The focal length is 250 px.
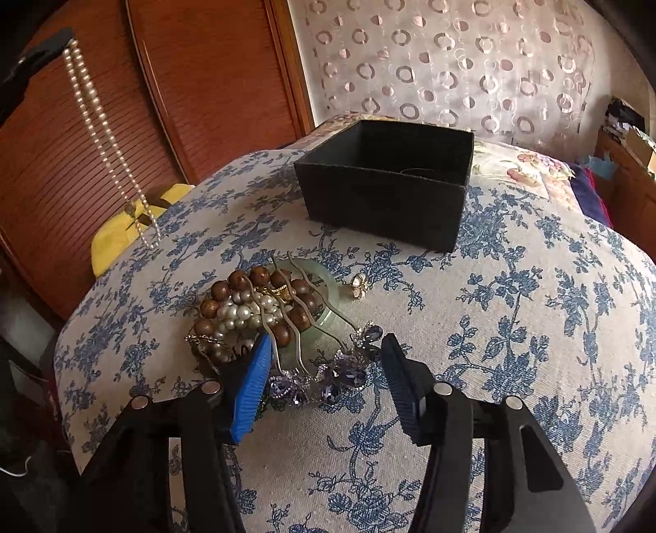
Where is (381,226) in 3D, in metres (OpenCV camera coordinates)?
(0.041, -0.037, 0.182)

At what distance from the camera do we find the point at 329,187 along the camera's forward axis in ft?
0.59

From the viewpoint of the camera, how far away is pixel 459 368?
0.12 meters

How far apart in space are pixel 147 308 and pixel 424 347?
0.745ft

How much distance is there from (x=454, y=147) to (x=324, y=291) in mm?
191

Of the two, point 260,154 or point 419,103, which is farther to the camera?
point 419,103

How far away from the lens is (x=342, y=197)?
0.18 meters

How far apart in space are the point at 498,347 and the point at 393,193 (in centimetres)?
11.6

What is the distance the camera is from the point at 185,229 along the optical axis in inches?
10.35

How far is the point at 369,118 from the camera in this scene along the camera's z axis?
116.3 centimetres

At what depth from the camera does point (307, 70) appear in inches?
65.44

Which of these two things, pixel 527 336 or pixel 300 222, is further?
pixel 300 222

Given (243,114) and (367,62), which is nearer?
(243,114)

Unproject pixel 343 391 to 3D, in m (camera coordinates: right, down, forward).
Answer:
(0.008, 0.058, 0.118)

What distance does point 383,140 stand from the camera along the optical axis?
242mm

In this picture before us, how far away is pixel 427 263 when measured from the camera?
166mm

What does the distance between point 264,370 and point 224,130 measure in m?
1.05

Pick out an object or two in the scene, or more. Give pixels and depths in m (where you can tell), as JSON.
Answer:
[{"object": "pearl bracelet", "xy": [242, 312]}, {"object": "brown bead bracelet", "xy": [254, 295]}, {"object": "necklace", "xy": [106, 128]}, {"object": "green bangle", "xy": [333, 290]}, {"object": "purple-jewelled hair comb", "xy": [324, 377], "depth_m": 0.114}, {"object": "wooden wardrobe", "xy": [205, 82], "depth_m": 0.669}]
